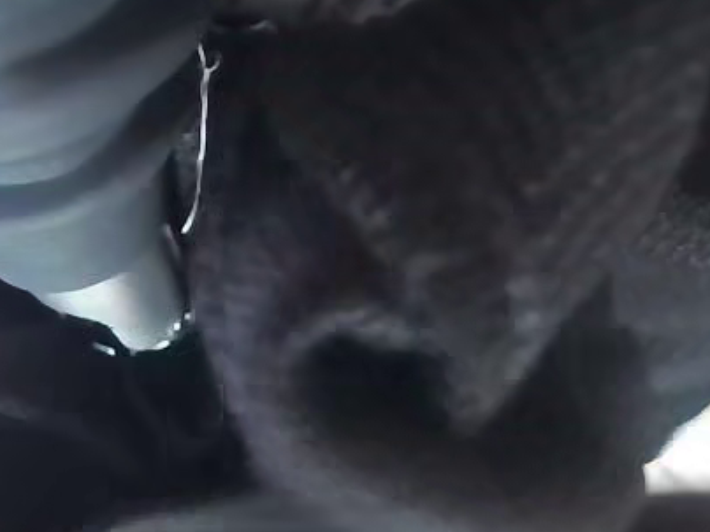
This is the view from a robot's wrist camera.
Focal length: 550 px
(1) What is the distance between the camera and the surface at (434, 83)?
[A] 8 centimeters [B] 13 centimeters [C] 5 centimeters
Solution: A
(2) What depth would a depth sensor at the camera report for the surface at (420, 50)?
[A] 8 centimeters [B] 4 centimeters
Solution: A
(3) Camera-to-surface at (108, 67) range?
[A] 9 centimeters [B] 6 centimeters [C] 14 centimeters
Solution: B
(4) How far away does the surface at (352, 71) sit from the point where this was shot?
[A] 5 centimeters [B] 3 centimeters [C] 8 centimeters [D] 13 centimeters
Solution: C
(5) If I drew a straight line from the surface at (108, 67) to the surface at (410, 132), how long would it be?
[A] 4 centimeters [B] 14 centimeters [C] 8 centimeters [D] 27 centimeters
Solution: A
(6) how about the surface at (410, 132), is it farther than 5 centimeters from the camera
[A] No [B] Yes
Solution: B
